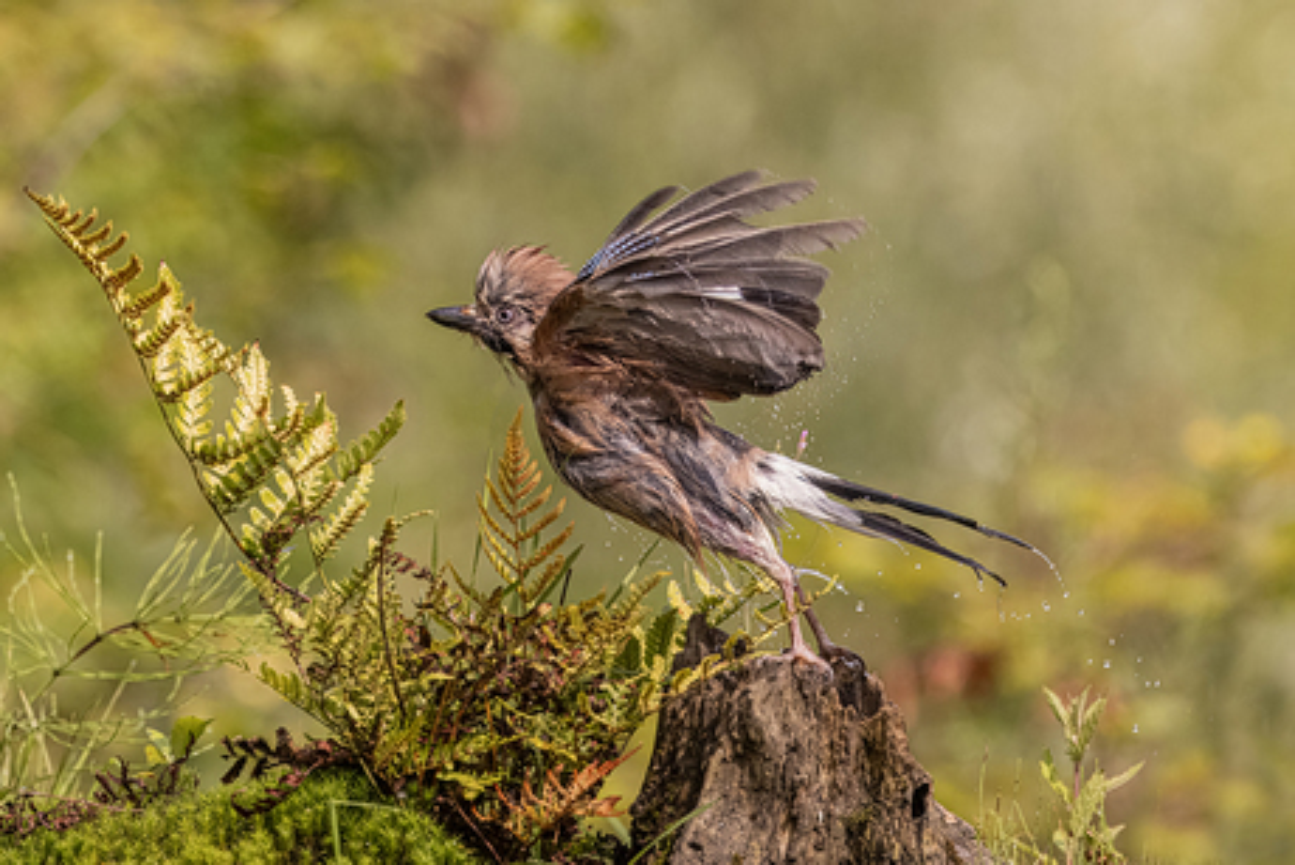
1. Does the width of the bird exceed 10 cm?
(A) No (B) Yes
B
